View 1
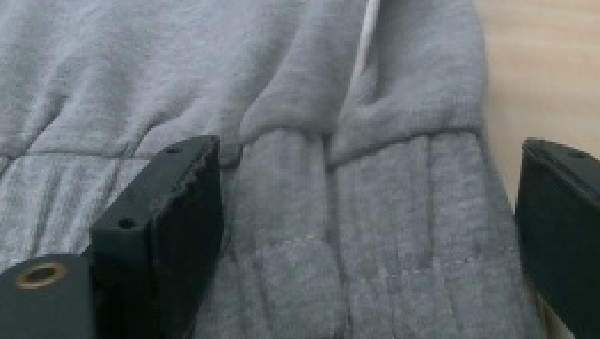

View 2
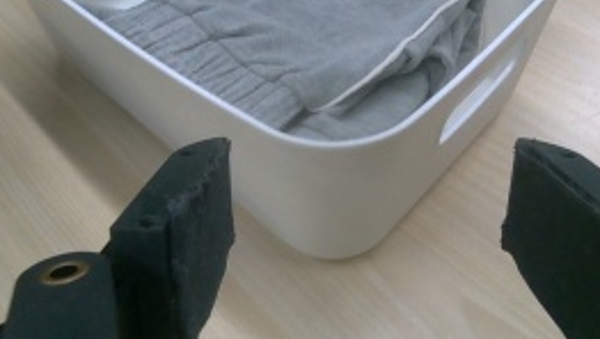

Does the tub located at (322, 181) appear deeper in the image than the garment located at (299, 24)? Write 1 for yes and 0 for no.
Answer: 0
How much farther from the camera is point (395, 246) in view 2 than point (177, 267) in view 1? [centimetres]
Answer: 16.4
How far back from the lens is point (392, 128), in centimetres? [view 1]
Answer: 10.6
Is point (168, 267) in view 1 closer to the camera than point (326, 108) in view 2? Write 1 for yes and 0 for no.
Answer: 1
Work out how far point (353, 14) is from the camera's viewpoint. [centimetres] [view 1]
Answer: 12.4
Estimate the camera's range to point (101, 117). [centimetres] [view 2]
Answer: 29.5
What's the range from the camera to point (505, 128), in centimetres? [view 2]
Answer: 28.2
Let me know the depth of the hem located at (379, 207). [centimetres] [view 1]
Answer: 10.1
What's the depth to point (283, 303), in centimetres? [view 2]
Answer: 22.7
